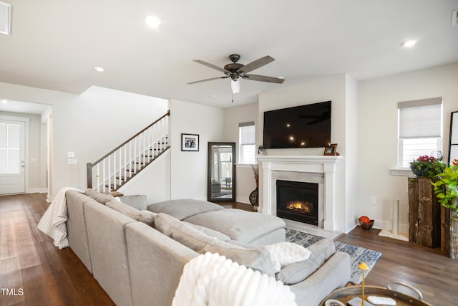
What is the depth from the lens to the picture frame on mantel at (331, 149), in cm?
400.0
